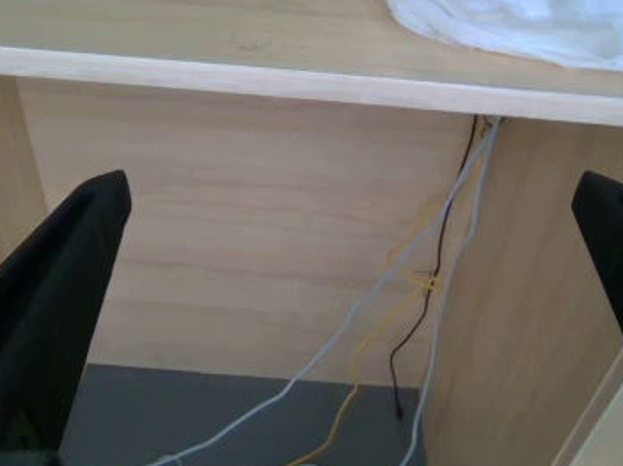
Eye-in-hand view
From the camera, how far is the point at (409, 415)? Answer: The z-distance from the camera to the point at (409, 415) is 121.4 centimetres.
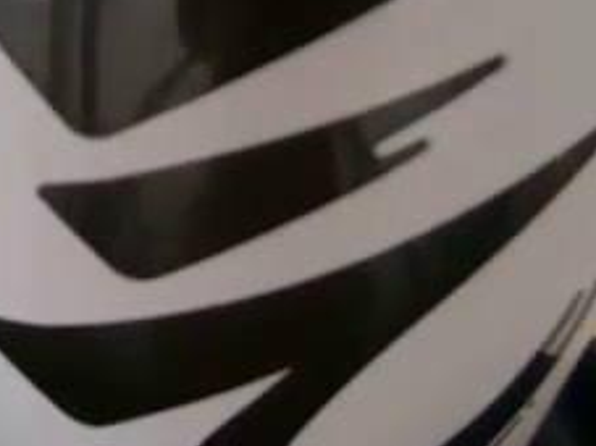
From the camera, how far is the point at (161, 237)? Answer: The z-distance from the camera to the point at (161, 237) is 5.7 centimetres.
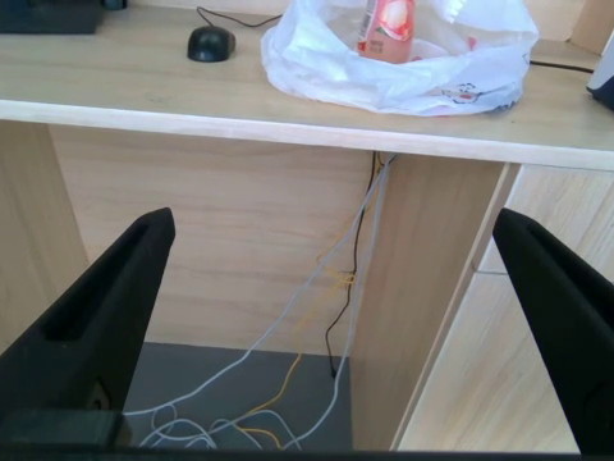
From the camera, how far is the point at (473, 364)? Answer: The z-distance from the camera to the point at (473, 364) is 55.1 centimetres.
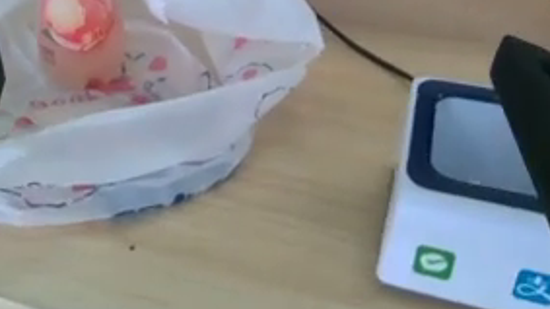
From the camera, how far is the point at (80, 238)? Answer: The z-distance from the camera to the point at (80, 238) is 36.7 centimetres.
